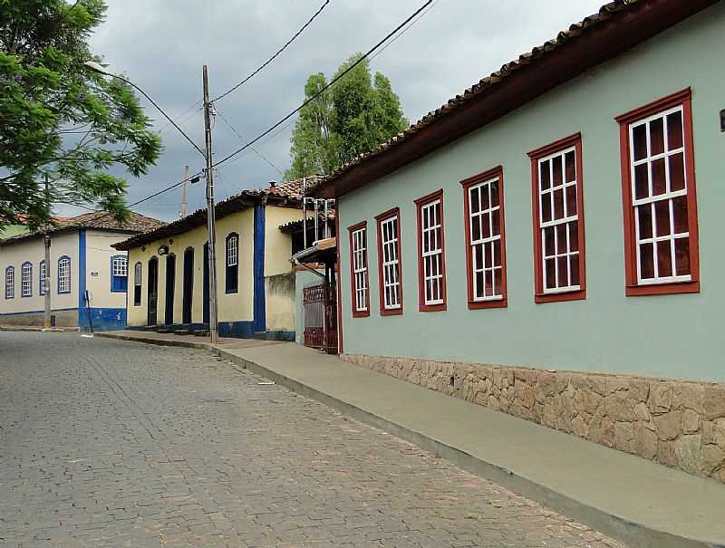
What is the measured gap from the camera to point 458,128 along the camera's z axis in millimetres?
10914

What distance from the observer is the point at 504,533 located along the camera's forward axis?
5.41 meters

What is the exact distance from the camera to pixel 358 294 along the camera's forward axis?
15070 mm

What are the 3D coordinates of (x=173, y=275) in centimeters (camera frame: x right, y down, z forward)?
(-703, 7, 2944)

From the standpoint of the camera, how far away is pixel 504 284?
989 cm

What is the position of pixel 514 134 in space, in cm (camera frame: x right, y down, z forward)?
(186, -171, 967)

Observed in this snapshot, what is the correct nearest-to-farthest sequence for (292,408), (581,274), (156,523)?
(156,523) → (581,274) → (292,408)

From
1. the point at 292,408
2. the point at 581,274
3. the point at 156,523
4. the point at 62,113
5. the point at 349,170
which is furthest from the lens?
the point at 62,113

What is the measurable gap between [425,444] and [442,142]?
494 cm

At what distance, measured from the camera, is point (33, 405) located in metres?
10.7

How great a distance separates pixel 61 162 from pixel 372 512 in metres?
17.0

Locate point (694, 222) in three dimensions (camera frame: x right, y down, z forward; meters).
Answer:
(2.80, -0.44, 6.66)

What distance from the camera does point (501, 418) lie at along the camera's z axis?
9320 mm

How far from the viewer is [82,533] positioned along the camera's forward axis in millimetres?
5133

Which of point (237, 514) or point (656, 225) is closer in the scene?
point (237, 514)

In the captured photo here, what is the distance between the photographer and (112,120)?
21.1 metres

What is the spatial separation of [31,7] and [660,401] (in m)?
18.0

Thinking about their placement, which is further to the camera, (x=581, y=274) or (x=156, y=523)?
(x=581, y=274)

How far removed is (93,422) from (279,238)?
46.5ft

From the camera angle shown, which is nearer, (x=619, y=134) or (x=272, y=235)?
(x=619, y=134)

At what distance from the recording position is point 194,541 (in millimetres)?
4961

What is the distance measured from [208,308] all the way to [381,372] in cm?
1365

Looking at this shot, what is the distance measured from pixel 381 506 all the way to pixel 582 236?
378 cm
